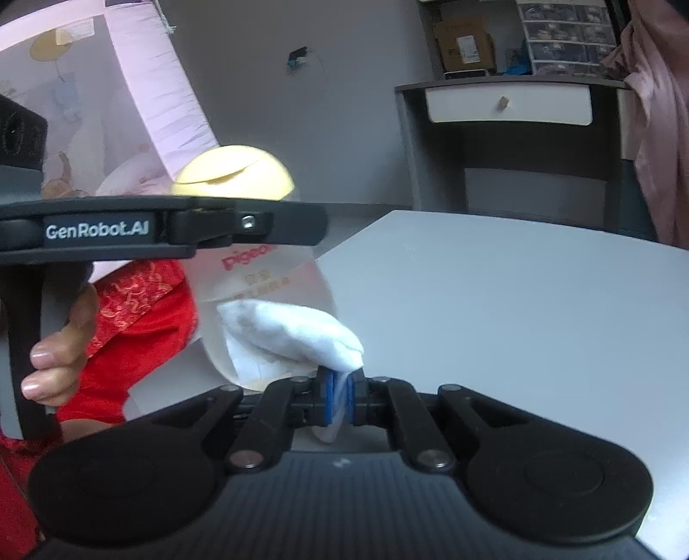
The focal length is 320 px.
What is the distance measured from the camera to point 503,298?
0.698ft

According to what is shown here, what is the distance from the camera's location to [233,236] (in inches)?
4.32

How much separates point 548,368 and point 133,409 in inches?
10.68

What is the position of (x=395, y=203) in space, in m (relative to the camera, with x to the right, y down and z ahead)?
(0.318, -0.537, 1.918)

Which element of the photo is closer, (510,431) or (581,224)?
(510,431)

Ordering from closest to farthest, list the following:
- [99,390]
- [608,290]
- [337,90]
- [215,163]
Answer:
1. [215,163]
2. [608,290]
3. [99,390]
4. [337,90]

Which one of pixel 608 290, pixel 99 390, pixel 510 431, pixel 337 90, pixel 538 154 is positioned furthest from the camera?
pixel 337 90

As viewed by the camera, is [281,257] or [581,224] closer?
[281,257]

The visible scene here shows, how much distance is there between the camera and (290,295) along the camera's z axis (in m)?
0.15

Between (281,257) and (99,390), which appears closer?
(281,257)

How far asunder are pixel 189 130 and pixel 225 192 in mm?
619

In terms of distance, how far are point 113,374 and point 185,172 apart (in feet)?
2.03

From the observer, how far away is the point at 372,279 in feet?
0.91

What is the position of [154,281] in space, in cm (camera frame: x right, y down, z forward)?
(-39.0, -1.8, 58.1)

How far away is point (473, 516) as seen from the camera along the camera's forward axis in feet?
0.13

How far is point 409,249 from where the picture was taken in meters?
0.32

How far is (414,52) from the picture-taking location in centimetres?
127.4

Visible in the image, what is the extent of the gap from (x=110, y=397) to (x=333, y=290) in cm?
58.7

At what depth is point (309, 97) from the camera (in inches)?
70.38

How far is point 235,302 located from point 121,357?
1.932 ft

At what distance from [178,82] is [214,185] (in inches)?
26.59

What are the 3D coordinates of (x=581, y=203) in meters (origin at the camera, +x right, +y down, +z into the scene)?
(1.102, -0.403, 1.140)

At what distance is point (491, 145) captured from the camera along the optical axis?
1.31 metres
